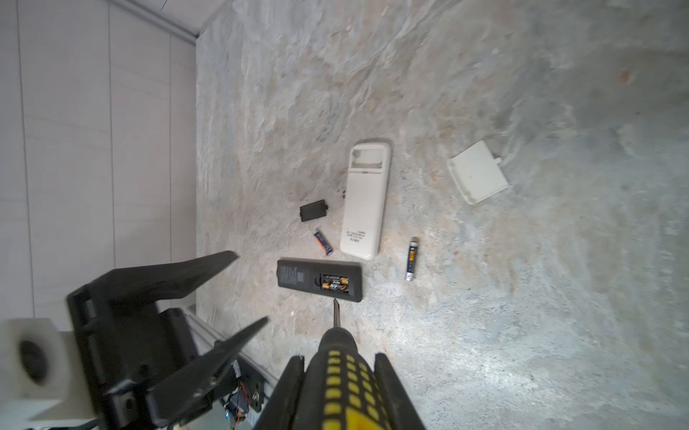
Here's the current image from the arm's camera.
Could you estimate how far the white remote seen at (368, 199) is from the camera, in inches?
11.7 inches from the camera.
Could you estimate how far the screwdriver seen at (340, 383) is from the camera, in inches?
2.6 inches from the camera.
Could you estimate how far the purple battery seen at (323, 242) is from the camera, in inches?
14.2 inches from the camera.
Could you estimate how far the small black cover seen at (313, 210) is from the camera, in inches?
14.9 inches from the camera.
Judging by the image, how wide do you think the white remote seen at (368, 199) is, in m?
I'd say 0.054 meters.
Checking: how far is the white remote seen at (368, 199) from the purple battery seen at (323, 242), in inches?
About 4.0 inches.
